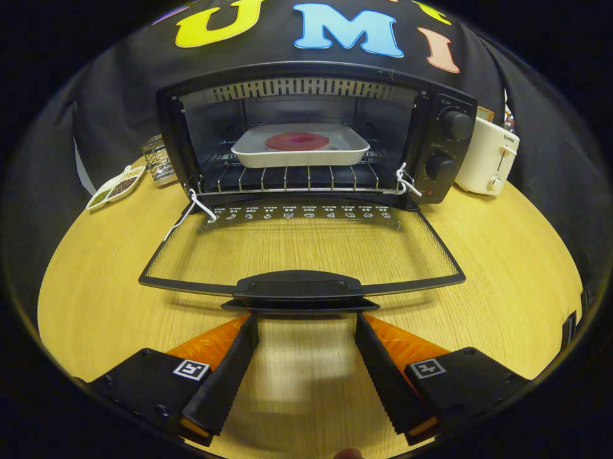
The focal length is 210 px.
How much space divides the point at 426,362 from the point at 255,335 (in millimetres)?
109

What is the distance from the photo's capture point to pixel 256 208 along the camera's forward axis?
0.222 m

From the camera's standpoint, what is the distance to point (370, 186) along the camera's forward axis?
0.639 ft

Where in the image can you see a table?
(87, 287)

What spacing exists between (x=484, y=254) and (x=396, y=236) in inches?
4.99

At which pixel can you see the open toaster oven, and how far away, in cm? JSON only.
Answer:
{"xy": [304, 127], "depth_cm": 26.7}

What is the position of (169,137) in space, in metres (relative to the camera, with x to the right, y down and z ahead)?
(-0.133, -0.103, 0.146)

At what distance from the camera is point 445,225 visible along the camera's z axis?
0.700ft

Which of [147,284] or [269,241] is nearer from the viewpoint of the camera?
[147,284]

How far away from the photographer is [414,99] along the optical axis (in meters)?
0.143

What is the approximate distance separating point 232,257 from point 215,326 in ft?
0.237

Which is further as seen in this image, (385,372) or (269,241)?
(269,241)

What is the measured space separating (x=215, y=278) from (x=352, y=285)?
112mm

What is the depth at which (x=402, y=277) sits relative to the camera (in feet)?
0.519

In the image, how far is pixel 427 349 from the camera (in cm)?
7.6

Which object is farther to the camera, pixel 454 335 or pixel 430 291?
pixel 430 291

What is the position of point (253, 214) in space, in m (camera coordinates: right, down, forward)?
(-0.057, -0.019, 0.217)

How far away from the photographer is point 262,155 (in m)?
0.177

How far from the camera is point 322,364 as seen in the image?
10.8 cm
